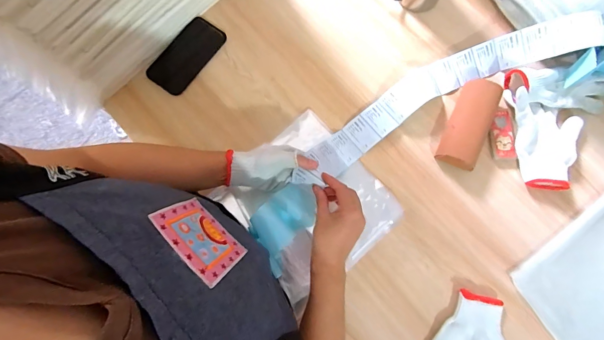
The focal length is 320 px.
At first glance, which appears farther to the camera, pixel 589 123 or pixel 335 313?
pixel 589 123

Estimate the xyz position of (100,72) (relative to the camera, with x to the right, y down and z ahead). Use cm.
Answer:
(-32.5, -15.8, 51.1)

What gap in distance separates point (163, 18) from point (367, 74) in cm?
36.8

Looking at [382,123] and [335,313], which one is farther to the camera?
[382,123]

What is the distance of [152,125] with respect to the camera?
554 millimetres

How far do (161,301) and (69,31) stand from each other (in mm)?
403

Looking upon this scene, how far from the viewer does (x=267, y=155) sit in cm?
46.4

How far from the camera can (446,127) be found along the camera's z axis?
55.6 cm

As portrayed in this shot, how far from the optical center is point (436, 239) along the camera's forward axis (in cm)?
52.8

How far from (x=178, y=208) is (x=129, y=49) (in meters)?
0.371

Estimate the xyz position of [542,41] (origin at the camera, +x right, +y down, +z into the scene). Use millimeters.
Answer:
(406, -217, 534)

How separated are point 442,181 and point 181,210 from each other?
43.0cm

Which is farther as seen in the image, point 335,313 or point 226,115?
point 226,115

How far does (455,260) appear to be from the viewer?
0.523 metres

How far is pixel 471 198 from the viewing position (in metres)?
0.537

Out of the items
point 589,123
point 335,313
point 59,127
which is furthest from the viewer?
point 589,123

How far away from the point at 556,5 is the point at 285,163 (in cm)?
53.5

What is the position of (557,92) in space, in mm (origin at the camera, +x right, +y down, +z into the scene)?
(444, -135, 552)

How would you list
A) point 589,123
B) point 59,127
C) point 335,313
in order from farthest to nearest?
point 589,123
point 59,127
point 335,313

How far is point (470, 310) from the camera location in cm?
48.7

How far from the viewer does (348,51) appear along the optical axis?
1.984 ft

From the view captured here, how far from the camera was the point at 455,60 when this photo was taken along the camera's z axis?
577mm

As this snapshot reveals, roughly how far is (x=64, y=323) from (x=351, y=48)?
0.579 metres
